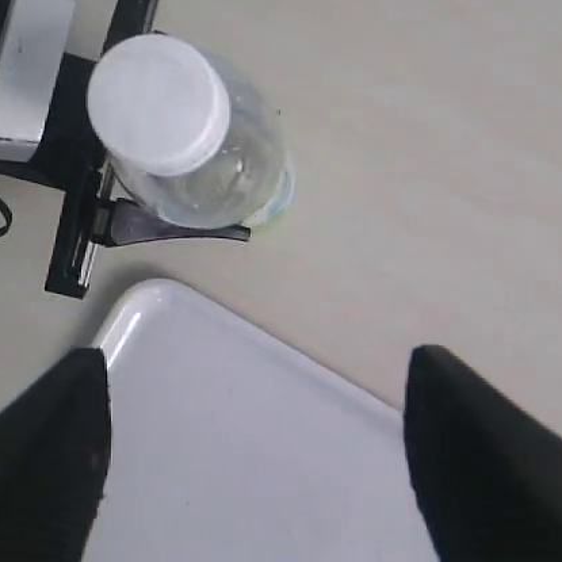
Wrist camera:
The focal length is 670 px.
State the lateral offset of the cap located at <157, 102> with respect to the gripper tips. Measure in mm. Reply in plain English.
From here, 27 millimeters left.
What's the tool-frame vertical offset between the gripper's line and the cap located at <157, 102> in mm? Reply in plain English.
It's 37 millimeters up.
